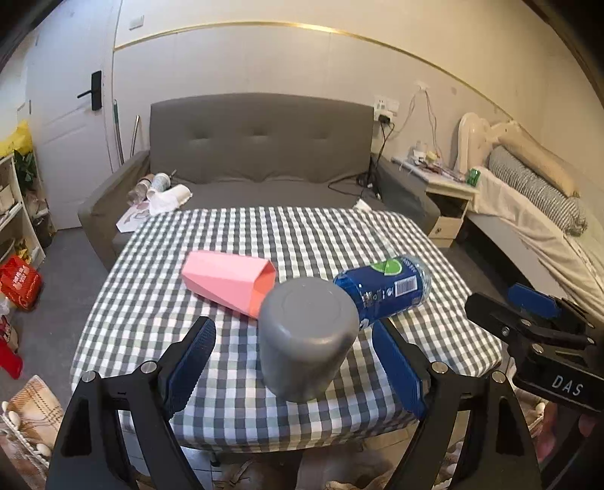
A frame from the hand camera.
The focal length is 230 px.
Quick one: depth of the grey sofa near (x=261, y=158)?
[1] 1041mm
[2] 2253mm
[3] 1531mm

1

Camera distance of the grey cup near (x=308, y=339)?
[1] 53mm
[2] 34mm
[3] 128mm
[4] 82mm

3

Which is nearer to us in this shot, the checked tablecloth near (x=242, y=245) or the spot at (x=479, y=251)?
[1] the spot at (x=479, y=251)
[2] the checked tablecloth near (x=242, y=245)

2

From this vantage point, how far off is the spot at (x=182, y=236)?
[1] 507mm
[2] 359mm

2

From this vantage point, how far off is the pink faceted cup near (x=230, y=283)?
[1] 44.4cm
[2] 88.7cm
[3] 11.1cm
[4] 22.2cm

4

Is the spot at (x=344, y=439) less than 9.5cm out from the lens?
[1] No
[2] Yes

1

